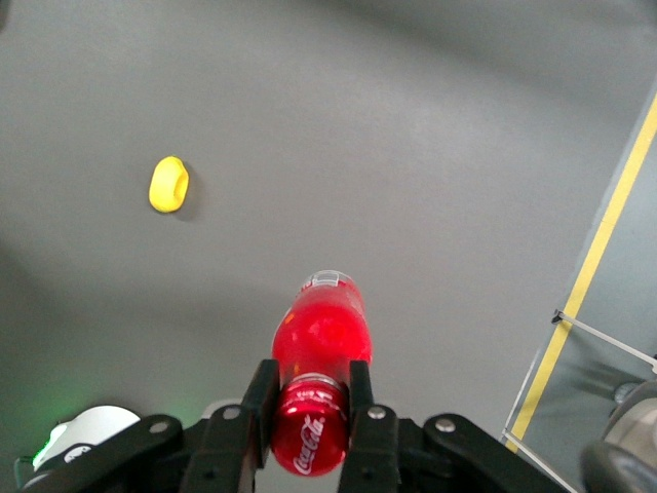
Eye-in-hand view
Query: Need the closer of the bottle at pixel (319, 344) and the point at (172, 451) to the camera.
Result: The point at (172, 451)
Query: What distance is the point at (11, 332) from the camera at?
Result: Approximately 64.6 centimeters
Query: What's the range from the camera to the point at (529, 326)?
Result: Approximately 70.6 centimeters
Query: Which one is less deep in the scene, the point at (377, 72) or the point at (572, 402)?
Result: The point at (377, 72)
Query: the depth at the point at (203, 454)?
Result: Approximately 9.0 centimeters
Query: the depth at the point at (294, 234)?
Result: Approximately 65.2 centimeters
